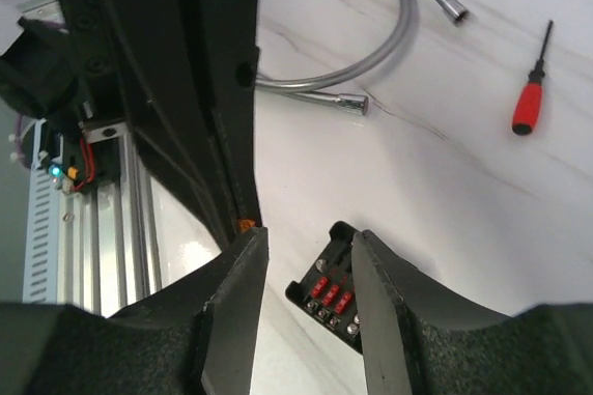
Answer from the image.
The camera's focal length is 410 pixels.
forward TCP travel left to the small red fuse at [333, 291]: 7 cm
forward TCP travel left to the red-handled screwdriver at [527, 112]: 23 cm
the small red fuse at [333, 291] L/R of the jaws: Right
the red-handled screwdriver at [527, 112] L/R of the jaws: Right
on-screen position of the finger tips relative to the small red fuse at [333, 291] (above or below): Above
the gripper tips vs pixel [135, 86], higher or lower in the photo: Lower
